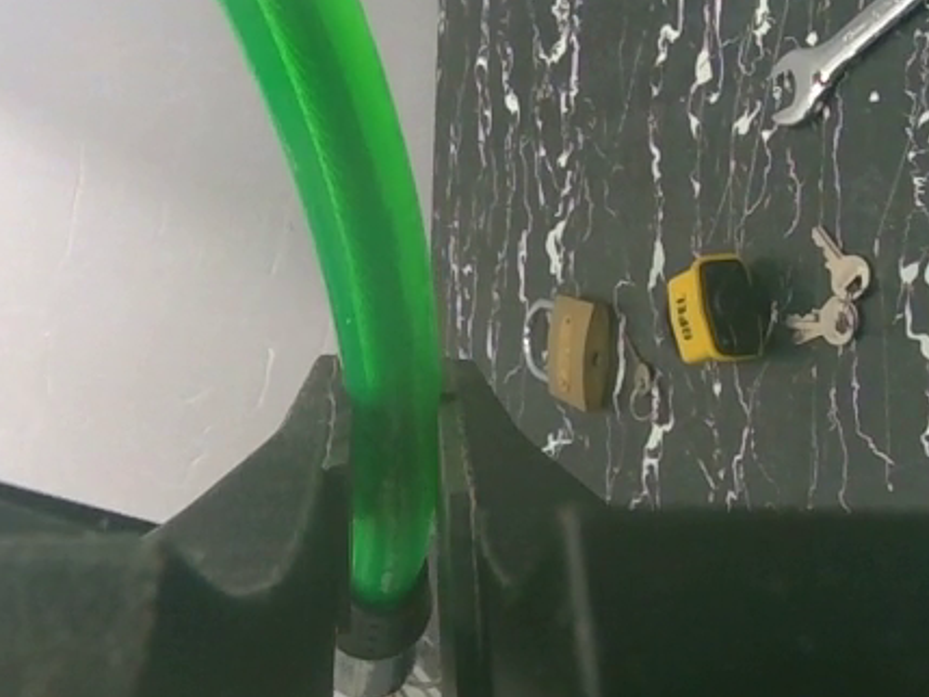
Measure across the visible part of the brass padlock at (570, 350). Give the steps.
Real span ≈ 6.7 cm
Opposite edges: (570, 297), (570, 405)
Apparent span = 405 − 297 = 108 px
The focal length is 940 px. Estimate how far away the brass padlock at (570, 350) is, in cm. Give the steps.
Depth = focal length × real span / apparent span = 940 × 6.7 / 108 = 58.3 cm
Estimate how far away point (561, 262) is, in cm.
63.4
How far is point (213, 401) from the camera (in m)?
0.883
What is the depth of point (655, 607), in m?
0.034
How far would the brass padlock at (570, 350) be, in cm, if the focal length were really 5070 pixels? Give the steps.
Depth = focal length × real span / apparent span = 5070 × 6.7 / 108 = 314.5 cm
